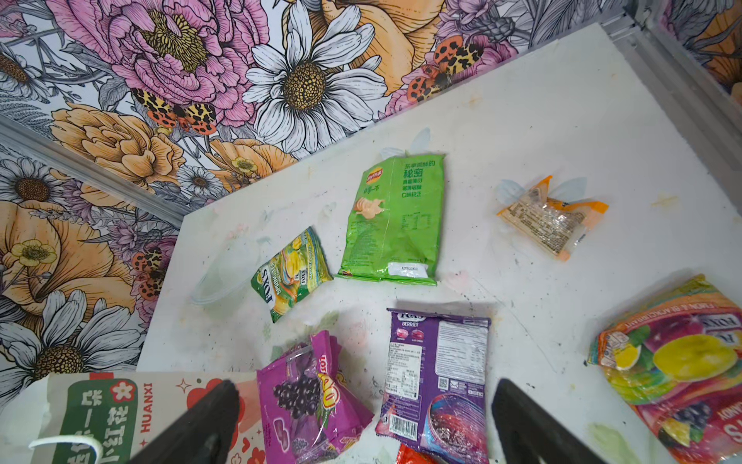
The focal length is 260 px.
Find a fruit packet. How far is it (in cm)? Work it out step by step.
Location: (295, 271)
Edge pixels: (261, 297), (322, 251)
Size in the image = sqrt((322 - 261)^2 + (297 - 251)^2) = 76 px
Real size: about 14.5 cm
Depth = focal length * real size / size in the image = 260 * 14.5 / 76 = 49.6 cm
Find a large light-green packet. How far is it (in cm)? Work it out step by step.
Location: (392, 244)
Edge pixels: (387, 279), (397, 157)
Size in the image = sqrt((397 - 387)^2 + (279 - 157)^2) = 122 px
Real size: about 21.4 cm
Depth = focal length * real size / size in the image = 260 * 21.4 / 122 = 45.6 cm
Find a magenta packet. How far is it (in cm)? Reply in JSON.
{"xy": [315, 418], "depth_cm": 32.7}
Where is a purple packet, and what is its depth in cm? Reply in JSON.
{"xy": [434, 389], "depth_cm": 31.2}
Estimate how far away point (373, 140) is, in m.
0.570
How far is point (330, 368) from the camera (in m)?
0.342
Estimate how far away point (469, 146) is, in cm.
44.8
